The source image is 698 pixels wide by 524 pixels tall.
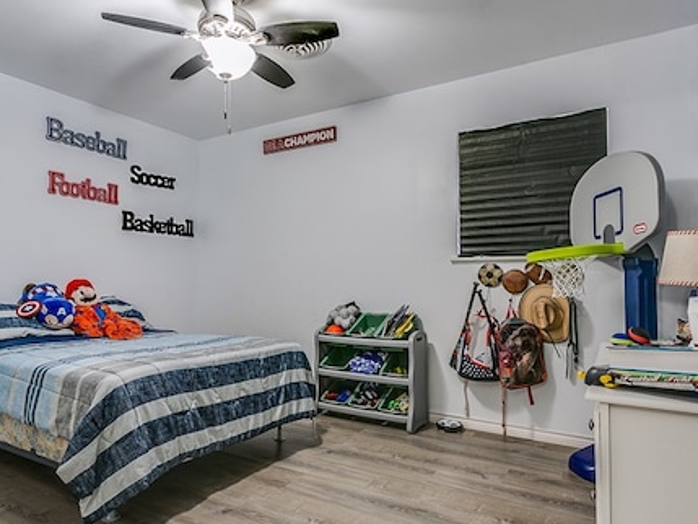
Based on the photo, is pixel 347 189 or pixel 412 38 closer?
pixel 412 38

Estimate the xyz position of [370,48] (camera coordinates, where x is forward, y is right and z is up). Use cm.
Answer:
(307, 12, 139)

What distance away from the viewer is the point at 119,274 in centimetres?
399

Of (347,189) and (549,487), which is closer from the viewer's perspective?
(549,487)

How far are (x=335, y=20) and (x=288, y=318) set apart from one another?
248 cm

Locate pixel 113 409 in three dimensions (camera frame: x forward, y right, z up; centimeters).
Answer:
(184, -99, -61)

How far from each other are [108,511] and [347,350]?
2322mm

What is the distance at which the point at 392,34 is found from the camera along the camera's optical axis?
293cm

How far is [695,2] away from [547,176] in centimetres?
113

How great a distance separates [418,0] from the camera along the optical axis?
2589mm

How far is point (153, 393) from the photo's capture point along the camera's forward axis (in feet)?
6.62

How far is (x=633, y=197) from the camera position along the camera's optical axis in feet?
8.79

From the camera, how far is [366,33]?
2898mm

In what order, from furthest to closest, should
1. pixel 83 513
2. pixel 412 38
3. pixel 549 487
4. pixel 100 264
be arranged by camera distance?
pixel 100 264 > pixel 412 38 > pixel 549 487 > pixel 83 513

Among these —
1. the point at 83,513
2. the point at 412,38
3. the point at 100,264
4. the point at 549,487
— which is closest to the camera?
the point at 83,513

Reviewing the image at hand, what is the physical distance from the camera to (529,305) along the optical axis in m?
3.25

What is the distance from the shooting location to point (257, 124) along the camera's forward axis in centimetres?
440

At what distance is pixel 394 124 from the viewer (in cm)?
381

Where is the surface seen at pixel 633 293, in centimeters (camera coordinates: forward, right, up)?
(262, 151, -17)

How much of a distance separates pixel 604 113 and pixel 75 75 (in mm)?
3671

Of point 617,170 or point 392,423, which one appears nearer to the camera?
point 617,170

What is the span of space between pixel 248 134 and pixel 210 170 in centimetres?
59

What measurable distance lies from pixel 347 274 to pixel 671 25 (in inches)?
104
